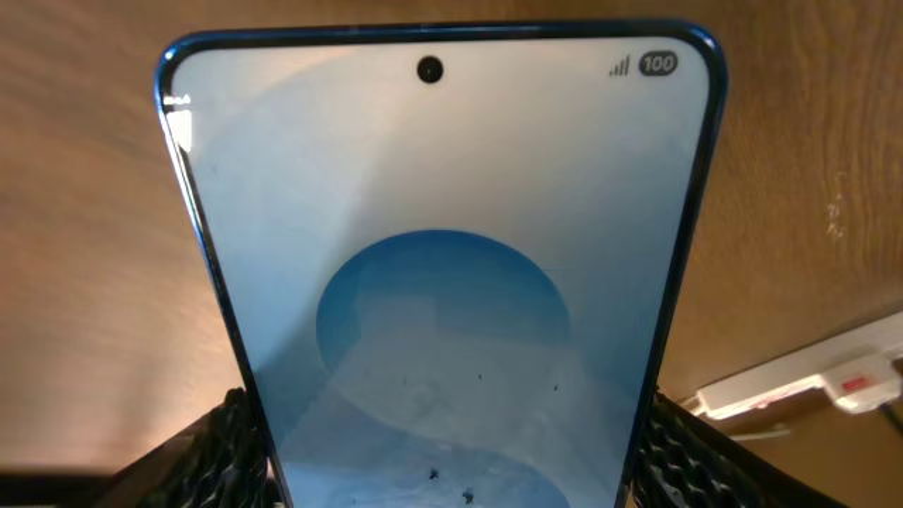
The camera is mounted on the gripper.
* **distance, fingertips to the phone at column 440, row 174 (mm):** 55
